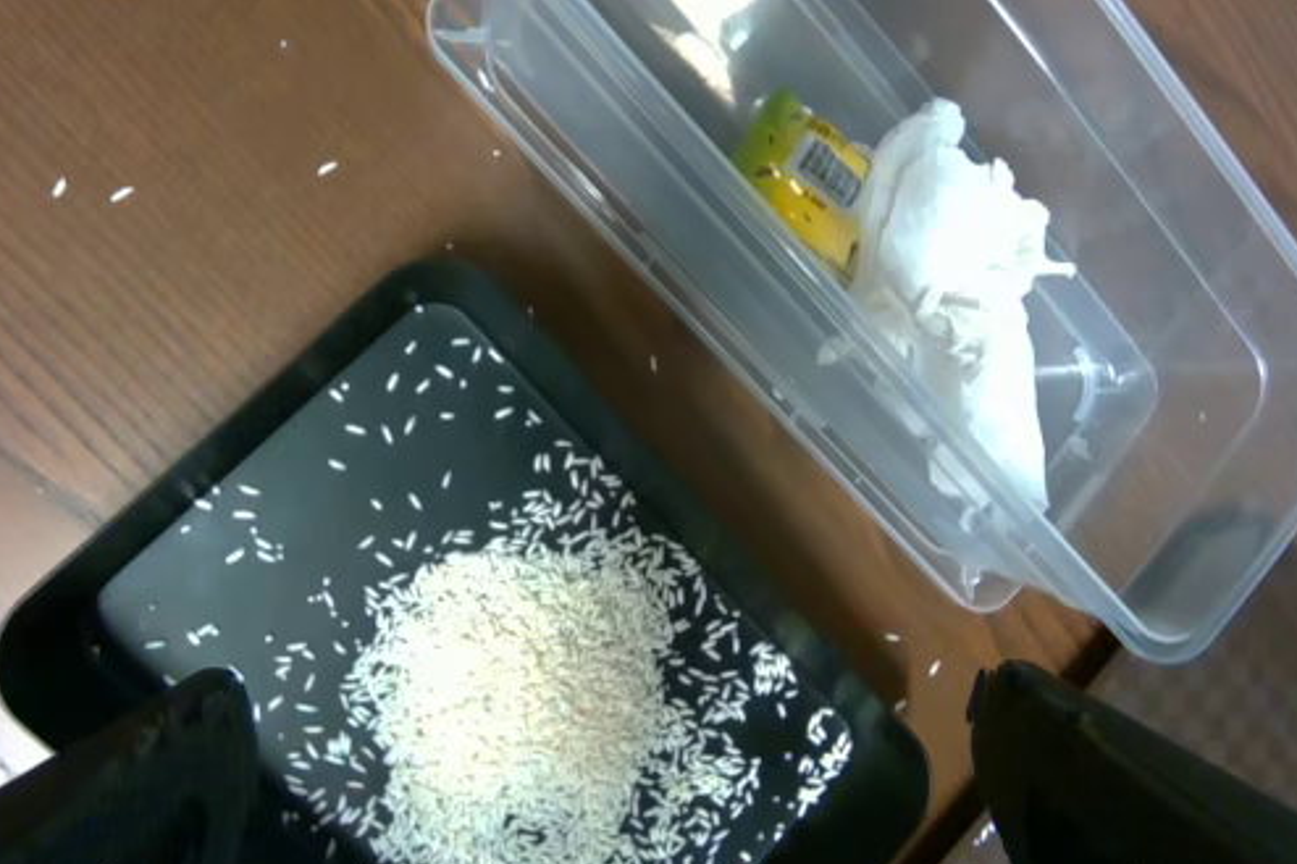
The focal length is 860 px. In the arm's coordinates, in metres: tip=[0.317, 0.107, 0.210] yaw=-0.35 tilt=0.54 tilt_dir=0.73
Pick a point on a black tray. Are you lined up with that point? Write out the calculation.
Black tray: at (80, 670)
Going straight down, the gripper lands at: (436, 511)
Error right in the picture ≈ -0.113 m
Error up in the picture ≈ -0.049 m
Picture right, in the arm's axes = (cos(yaw), sin(yaw)) = (cos(-0.35), sin(-0.35)) = (0.939, -0.343)
Picture up, in the arm's axes = (-sin(yaw), cos(yaw)) = (0.343, 0.939)
Move = error right × picture right + error up × picture up = -0.113 × (0.939, -0.343) + (-0.049) × (0.343, 0.939) = (-0.123, -0.007) m
New position = tip + move = (0.317, 0.107) + (-0.123, -0.007) = (0.194, 0.100) m
Length of the move = √((-0.123)² + (-0.007)²) = 0.123 m
Lined up (within 0.02 m)? 0.123 ≥ 0.02, so no
